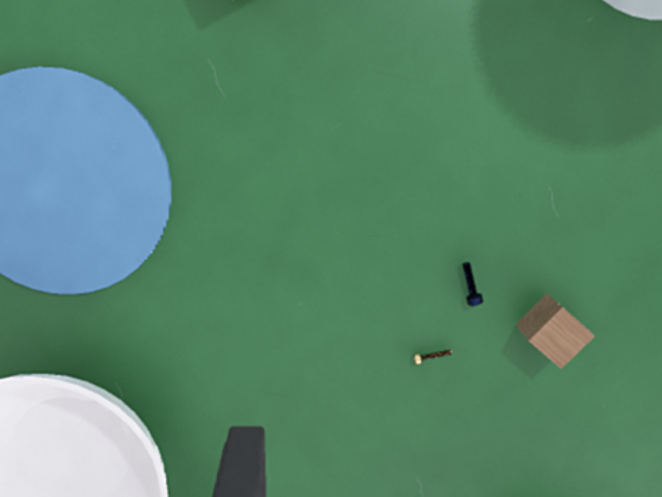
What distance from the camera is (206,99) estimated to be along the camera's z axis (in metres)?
0.290

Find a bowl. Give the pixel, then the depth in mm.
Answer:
(43, 484), 329 mm

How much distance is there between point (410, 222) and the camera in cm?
30.4

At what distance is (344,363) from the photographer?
0.320 m

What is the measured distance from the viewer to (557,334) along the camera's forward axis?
0.968 feet

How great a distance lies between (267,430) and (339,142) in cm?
14.9

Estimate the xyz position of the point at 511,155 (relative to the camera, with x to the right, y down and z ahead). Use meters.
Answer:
(0.082, -0.042, 0.297)

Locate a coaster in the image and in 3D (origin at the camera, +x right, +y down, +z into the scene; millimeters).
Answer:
(55, 180), at (-124, -31, 293)

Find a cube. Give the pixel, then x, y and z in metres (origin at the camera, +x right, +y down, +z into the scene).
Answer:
[554,331], at (0.102, 0.038, 0.295)

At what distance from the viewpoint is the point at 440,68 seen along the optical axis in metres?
0.288

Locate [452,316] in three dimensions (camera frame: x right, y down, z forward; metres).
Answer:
(0.059, 0.033, 0.315)

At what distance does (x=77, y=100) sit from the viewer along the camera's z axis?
0.285 meters

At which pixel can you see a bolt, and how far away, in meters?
(472, 289), 0.306 meters

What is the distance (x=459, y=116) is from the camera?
11.53 inches

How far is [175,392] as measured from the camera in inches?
12.69
